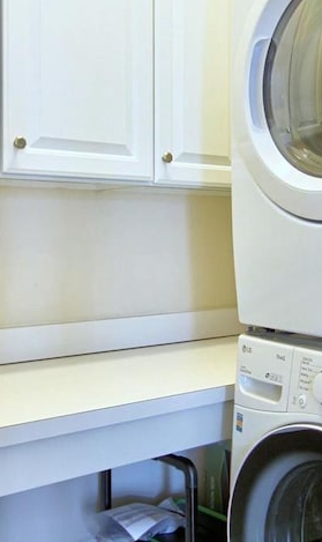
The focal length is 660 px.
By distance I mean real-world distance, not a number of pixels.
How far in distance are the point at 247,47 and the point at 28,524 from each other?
4.60ft

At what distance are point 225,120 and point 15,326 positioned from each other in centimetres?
81

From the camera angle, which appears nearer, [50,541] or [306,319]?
[306,319]

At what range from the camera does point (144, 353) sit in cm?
194

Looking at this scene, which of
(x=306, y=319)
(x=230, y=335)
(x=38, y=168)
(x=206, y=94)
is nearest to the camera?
(x=306, y=319)

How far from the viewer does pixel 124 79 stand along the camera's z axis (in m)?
1.67

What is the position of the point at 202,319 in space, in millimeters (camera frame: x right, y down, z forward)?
(141, 165, 2183)

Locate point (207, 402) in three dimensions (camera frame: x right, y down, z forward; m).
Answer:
(0.11, 0.31, 1.49)

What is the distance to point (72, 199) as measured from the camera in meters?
1.93

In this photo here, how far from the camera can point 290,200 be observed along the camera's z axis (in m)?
1.22

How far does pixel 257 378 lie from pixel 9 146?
2.44ft

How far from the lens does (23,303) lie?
6.03 feet

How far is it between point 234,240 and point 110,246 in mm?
690

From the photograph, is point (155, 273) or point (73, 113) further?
point (155, 273)

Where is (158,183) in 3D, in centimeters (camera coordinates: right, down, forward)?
(0, -23, 175)

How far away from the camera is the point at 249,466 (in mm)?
1291

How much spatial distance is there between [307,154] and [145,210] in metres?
0.87

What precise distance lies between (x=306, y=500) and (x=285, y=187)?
604mm

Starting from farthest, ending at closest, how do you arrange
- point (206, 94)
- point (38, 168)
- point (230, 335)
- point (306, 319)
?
point (230, 335)
point (206, 94)
point (38, 168)
point (306, 319)

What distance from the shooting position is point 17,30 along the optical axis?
1509mm

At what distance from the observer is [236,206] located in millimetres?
1396

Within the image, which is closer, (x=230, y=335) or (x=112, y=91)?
(x=112, y=91)

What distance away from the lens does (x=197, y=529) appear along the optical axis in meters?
1.68
